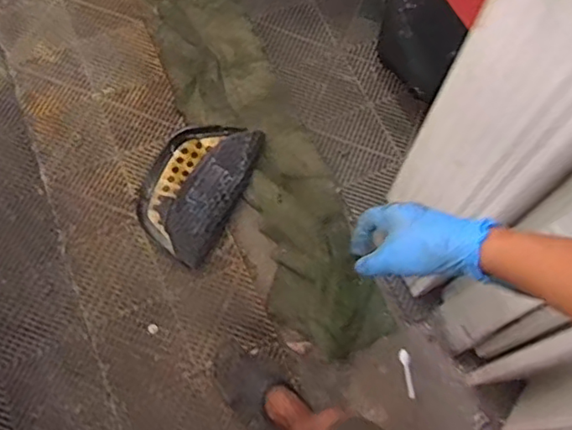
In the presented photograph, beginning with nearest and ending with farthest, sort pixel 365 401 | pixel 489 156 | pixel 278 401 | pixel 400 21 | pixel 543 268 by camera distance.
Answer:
pixel 543 268, pixel 489 156, pixel 278 401, pixel 365 401, pixel 400 21

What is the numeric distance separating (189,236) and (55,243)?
1.103 feet

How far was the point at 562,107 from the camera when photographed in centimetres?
70.2

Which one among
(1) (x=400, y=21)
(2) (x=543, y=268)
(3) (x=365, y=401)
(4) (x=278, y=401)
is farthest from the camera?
(1) (x=400, y=21)

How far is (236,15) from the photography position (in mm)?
1795

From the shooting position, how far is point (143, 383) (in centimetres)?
135.8

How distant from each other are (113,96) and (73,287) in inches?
21.78

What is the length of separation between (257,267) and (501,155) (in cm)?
75.8

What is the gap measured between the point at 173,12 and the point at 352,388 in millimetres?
1197

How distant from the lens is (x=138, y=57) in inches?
67.02

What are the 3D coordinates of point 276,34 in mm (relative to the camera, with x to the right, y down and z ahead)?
(-29, -538, 1762)

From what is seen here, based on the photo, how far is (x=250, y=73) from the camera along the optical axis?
1.705 meters

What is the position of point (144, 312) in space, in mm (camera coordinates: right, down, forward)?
(-341, 236, 1420)

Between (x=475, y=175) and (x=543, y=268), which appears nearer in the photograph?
(x=543, y=268)

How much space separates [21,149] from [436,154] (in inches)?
44.54

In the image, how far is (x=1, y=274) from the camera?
1444mm

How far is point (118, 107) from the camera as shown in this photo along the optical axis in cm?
163.9

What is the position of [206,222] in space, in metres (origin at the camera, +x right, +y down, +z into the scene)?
(-0.200, 0.018, 1.486)

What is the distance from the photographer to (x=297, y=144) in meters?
1.596

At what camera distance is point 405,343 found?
140.4cm

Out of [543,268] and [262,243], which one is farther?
[262,243]

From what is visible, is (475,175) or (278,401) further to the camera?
(278,401)

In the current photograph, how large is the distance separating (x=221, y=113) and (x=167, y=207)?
0.317 metres
